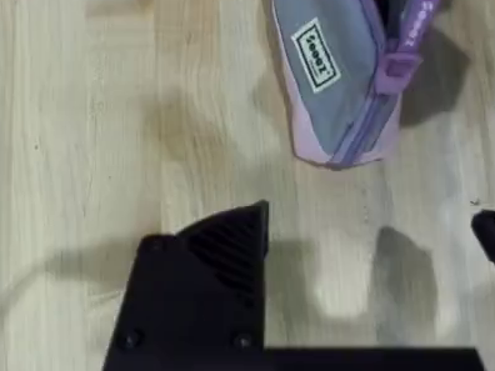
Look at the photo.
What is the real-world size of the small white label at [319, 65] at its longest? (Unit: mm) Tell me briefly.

around 41 mm

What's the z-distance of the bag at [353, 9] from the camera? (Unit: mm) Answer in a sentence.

It's 246 mm away.

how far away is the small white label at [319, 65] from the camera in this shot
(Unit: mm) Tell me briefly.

Close to 274 mm.

